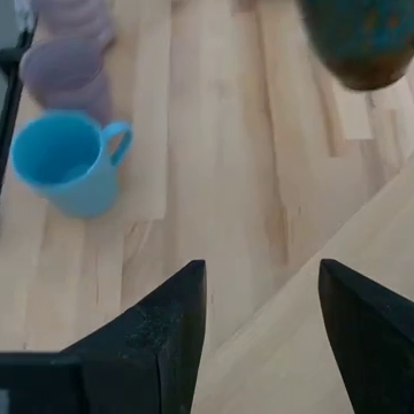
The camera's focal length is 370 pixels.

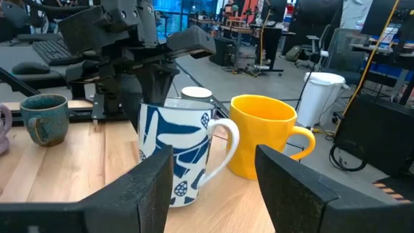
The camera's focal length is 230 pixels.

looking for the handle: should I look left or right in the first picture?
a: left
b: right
a

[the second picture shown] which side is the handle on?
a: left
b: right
b

